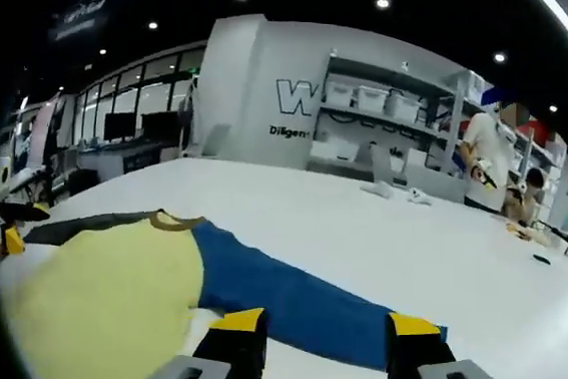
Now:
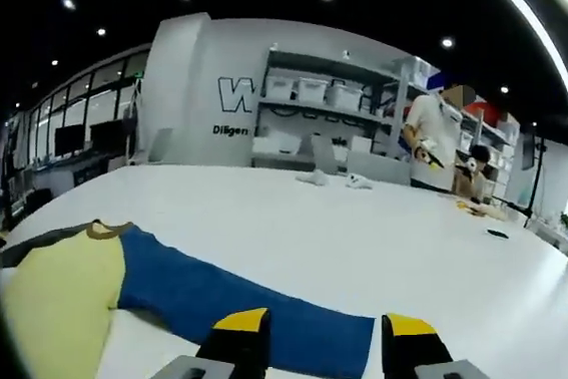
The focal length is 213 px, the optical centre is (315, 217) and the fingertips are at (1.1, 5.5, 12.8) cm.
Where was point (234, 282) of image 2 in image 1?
[321, 287]
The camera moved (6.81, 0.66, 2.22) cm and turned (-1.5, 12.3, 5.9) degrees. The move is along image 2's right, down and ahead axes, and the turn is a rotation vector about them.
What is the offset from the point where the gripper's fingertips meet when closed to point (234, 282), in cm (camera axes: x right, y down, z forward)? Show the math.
Match in image 1: (321, 287)
Lens distortion: too large to triangulate
Estimated depth ~ 25.3 cm
Right of the camera ~ -10.5 cm
Down from the camera ~ 8.4 cm
From the fingertips = (right, down, depth) - fingertips = (-10.5, 8.4, 25.3) - (1.1, 5.5, 12.8) = (-11.6, 2.9, 12.5) cm
Between the fingers? no
